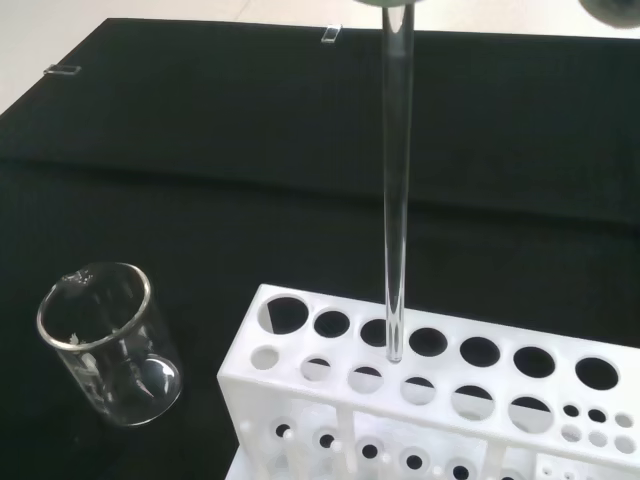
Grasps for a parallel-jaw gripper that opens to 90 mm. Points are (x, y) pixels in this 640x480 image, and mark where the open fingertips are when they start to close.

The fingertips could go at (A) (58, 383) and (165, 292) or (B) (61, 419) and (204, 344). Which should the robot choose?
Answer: A

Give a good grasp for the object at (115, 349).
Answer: [[39, 365], [172, 296]]

